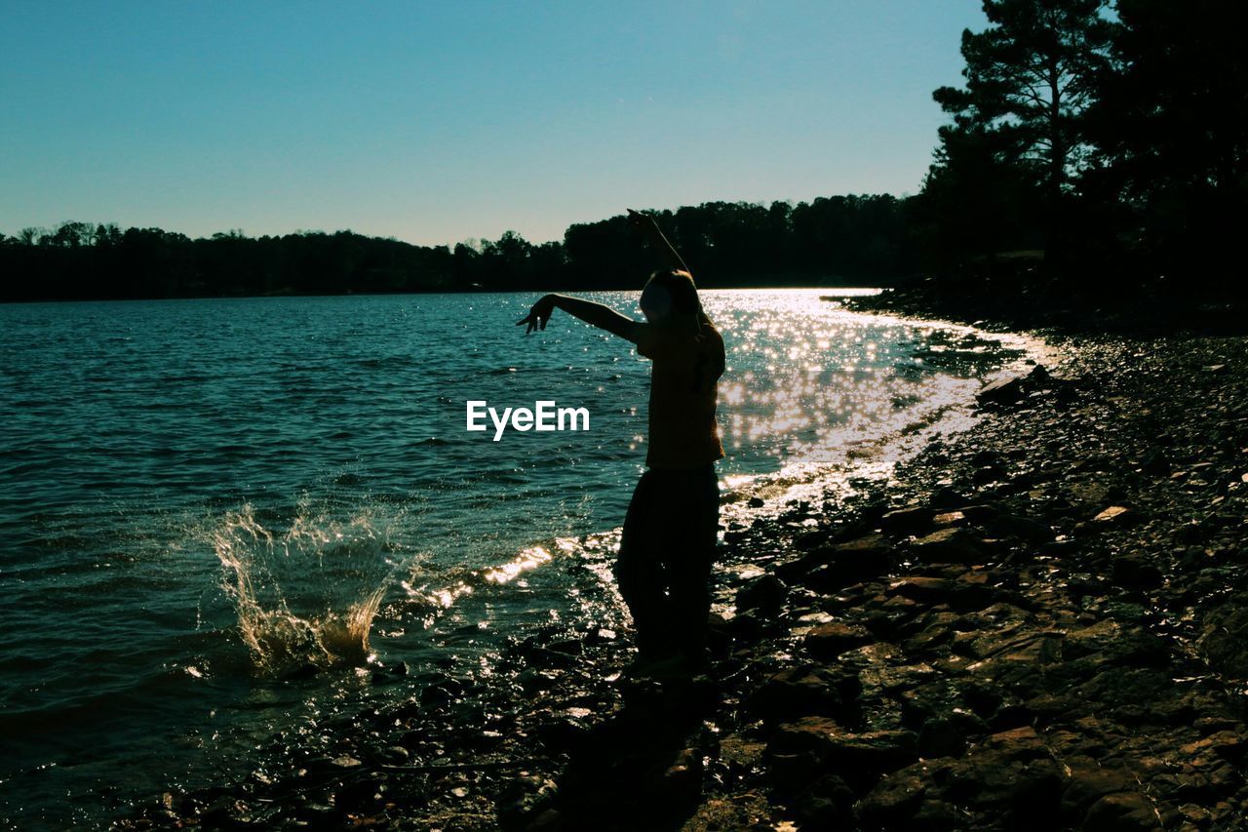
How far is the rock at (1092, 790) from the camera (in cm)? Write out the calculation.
Opposite edges: (1064, 791), (1133, 791)
True size ≈ 28.2 cm
Size in the image = 1133 - 1064 = 69 px
Focal length ≈ 850 px
Distance = focal length * true size / size in the image = 850 * 28.2 / 69 = 347.4 cm
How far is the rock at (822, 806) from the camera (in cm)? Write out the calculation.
Opposite edges: (793, 803), (853, 803)
True size ≈ 27.8 cm
Size in the image = 853 - 793 = 60 px
Distance = focal length * true size / size in the image = 850 * 27.8 / 60 = 393.8 cm
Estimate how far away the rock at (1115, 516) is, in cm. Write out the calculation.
Opposite edges: (1092, 522), (1130, 508)
True size ≈ 34.1 cm
Size in the image = sqrt((1130 - 1092)^2 + (522 - 508)^2) = 40 px
Distance = focal length * true size / size in the image = 850 * 34.1 / 40 = 724.6 cm
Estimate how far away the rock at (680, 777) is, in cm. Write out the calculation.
Opposite edges: (680, 750), (680, 806)
True size ≈ 28.5 cm
Size in the image = 806 - 750 = 56 px
Distance = focal length * true size / size in the image = 850 * 28.5 / 56 = 432.6 cm
